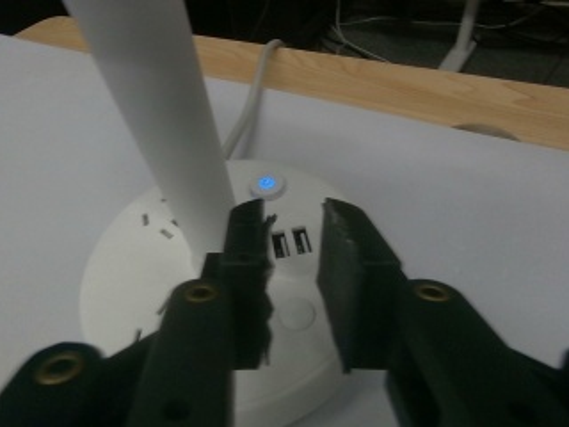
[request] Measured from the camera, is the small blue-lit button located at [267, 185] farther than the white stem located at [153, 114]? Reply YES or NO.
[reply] YES
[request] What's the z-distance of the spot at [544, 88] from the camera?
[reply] 29.2cm
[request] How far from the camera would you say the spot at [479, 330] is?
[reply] 6.4cm
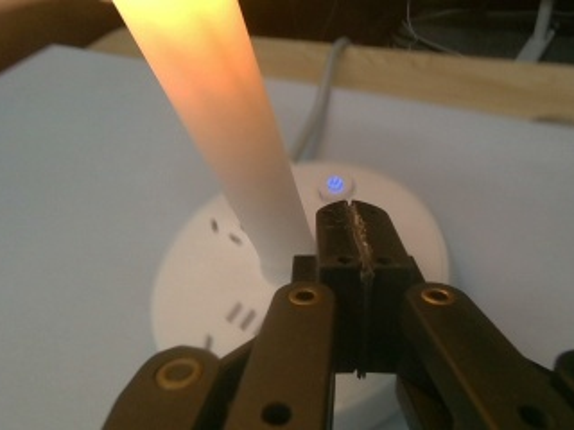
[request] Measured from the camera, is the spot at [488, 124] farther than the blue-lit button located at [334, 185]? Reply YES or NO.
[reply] YES
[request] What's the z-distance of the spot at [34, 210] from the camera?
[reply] 26.4cm
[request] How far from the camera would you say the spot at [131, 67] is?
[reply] 39.0cm
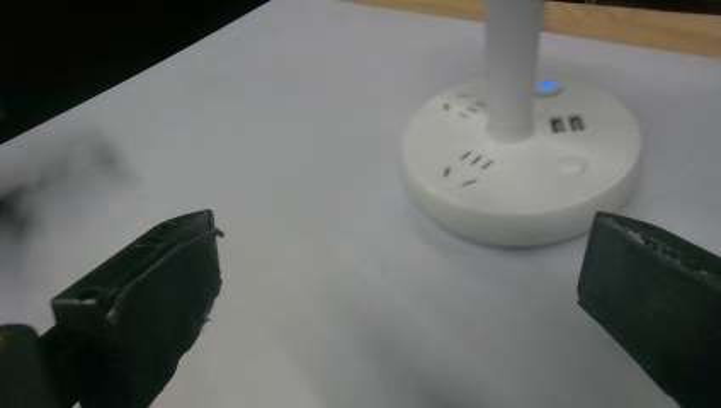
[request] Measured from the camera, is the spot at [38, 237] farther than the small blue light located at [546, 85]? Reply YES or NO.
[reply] YES
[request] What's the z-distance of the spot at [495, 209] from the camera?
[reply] 16.3cm
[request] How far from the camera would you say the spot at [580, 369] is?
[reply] 14.0cm
